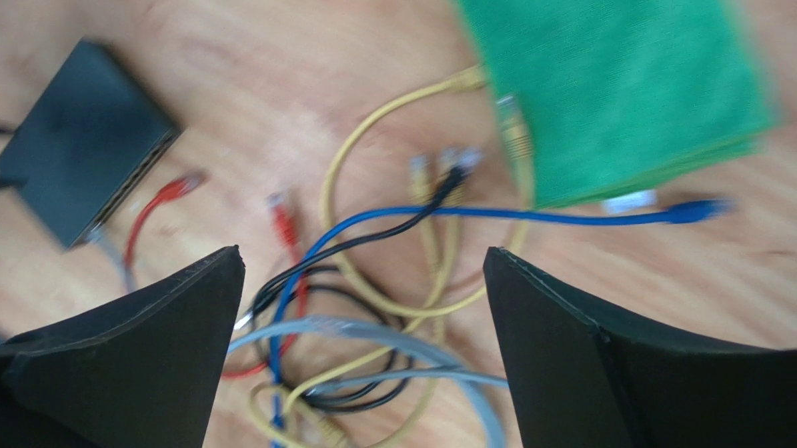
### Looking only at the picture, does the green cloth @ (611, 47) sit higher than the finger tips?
Yes.

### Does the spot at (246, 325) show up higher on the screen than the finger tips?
No.

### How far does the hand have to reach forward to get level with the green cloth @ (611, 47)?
I'd say 16.9 cm.

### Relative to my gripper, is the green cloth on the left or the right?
Confirmed: right.

